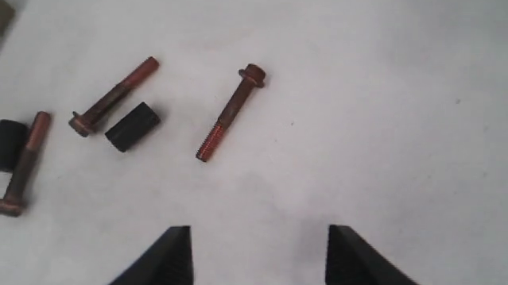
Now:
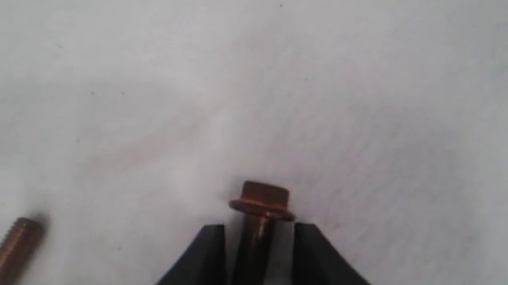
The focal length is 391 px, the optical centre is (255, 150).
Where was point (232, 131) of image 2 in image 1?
[231, 45]
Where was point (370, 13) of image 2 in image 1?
[308, 11]
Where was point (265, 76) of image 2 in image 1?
[253, 25]
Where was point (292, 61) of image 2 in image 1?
[267, 22]
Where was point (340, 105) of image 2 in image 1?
[282, 46]
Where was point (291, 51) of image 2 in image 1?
[268, 18]
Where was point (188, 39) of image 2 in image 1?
[224, 1]
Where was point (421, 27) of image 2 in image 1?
[328, 22]
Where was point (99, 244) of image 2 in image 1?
[158, 77]
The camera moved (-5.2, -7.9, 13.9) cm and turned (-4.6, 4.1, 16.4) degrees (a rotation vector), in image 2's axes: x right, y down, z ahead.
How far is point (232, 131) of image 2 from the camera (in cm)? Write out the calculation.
Match in image 1: (231, 45)
Lens distortion: small
Without the rotation = (231, 45) rotated by (4.6, -4.1, -16.4) degrees = (168, 25)
Parallax in y = 25 - 131 = -106 px
Pixels from centre = 25 - 150 = -125 px
Depth = (focal length * move down - pixels from centre * move ahead) / parallax = (391 * (-7.9) - (-125) * 13.9) / (-106) = (-3088.9 - (-1737.5)) / (-106) = -1351.4 / (-106) = 12.7 cm
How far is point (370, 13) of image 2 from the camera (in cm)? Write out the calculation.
Match in image 1: (308, 11)
Lens distortion: small
Without the rotation = (308, 11) rotated by (4.6, -4.1, -16.4) degrees = (234, -30)
Parallax in x = 234 - 370 = -136 px
Pixels from centre = 234 - 255 = -21 px
Depth = (focal length * move right - pixels from centre * move ahead) / parallax = (391 * (-5.2) - (-21) * 13.9) / (-136) = (-2033.2 - (-291.9)) / (-136) = -1741.3 / (-136) = 12.8 cm
